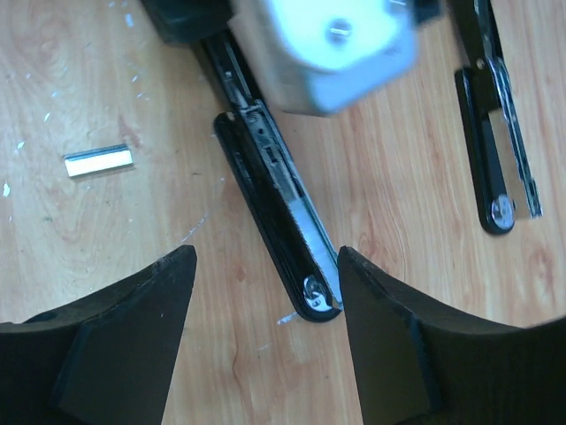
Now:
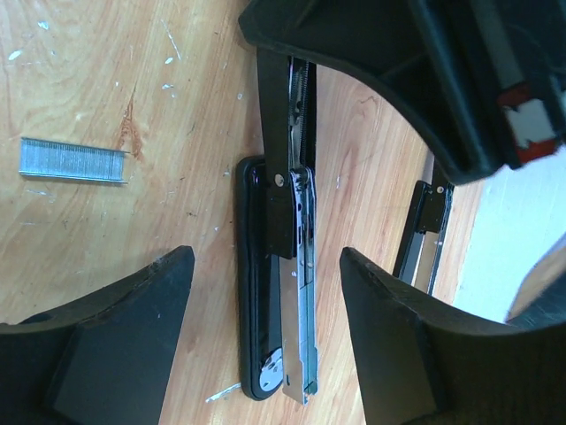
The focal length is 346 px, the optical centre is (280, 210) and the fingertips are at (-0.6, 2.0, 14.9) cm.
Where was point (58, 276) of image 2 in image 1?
[117, 237]
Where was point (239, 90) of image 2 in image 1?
[198, 74]
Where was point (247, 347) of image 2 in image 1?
[285, 278]
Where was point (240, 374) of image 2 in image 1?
[291, 301]
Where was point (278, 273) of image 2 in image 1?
[282, 200]
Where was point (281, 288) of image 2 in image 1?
[289, 213]
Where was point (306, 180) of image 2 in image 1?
[260, 109]
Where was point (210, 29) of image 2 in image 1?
[156, 45]
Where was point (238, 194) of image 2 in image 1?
[223, 147]
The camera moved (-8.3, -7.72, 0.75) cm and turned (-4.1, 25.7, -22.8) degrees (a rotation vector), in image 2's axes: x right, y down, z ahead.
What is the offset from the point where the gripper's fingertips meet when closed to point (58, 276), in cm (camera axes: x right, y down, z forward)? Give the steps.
In image 1: (117, 237)
Lens distortion: small
Without the rotation = (117, 237) rotated by (4.1, -25.7, 22.8) degrees = (-133, 85)
Parallax in x = -133 - 58 = -191 px
Pixels from centre = -133 - 280 = -413 px
Depth = (focal length × move right - pixels from centre × move ahead) / parallax = (346 × (-8.3) - (-413) × 0.75) / (-191) = (-2871.8 - (-309.75)) / (-191) = -2562.05 / (-191) = 13.4 cm
Right of the camera = (x - centre x) × depth / focal length = (58 - 280) × 13.4 / 346 = -8.6 cm
Down from the camera = (y - centre y) × depth / focal length = (276 - 210) × 13.4 / 346 = 2.6 cm
From the fingertips = (right, down, depth) - fingertips = (-8.6, 2.6, 13.4) - (-0.6, 2.0, 14.9) = (-8.0, 0.6, -1.5) cm
If I closed now, would that point be between the fingertips? no
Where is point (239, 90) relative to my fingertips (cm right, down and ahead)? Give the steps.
In image 1: (198, 74)
Lens distortion: small
Without the rotation = (198, 74) rotated by (4.1, -25.7, 22.8) degrees = (86, -48)
Parallax in x = 86 - 239 = -153 px
Pixels from centre = 86 - 280 = -194 px
Depth = (focal length × move right - pixels from centre × move ahead) / parallax = (346 × (-8.3) - (-194) × 0.75) / (-153) = (-2871.8 - (-145.5)) / (-153) = -2726.3 / (-153) = 17.8 cm
Right of the camera = (x - centre x) × depth / focal length = (239 - 280) × 17.8 / 346 = -2.1 cm
Down from the camera = (y - centre y) × depth / focal length = (90 - 210) × 17.8 / 346 = -6.2 cm
From the fingertips = (right, down, depth) - fingertips = (-2.1, -6.2, 17.8) - (-0.6, 2.0, 14.9) = (-1.5, -8.2, 2.9) cm
If I closed now, would that point be between the fingertips? no
